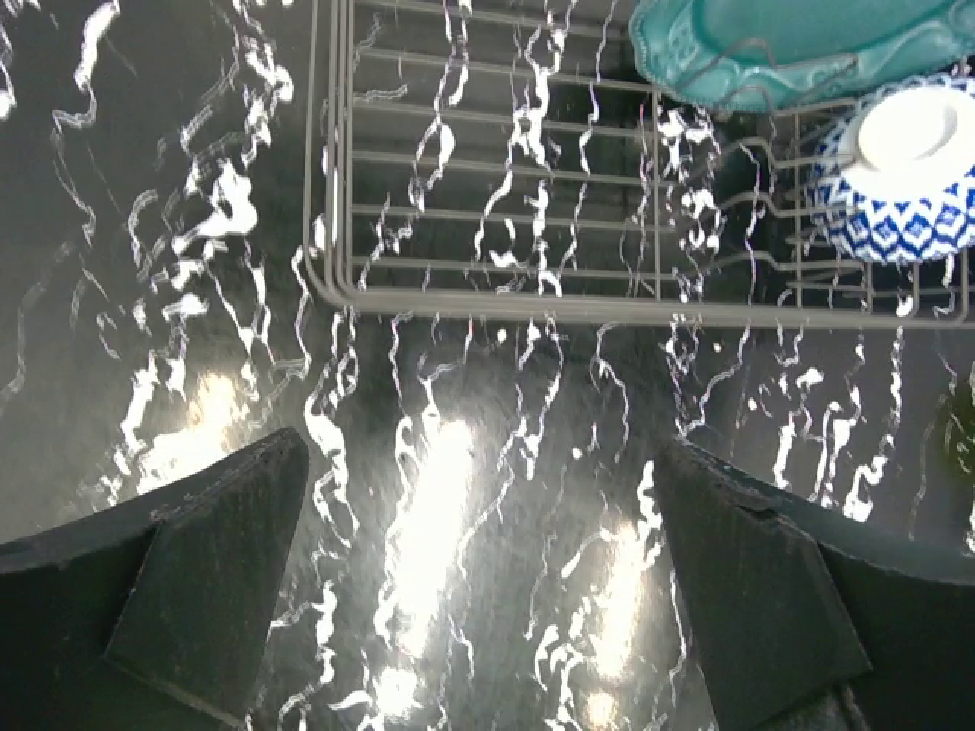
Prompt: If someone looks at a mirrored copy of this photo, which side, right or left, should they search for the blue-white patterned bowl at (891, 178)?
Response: Left

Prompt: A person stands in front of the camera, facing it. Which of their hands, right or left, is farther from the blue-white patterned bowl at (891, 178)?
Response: Right

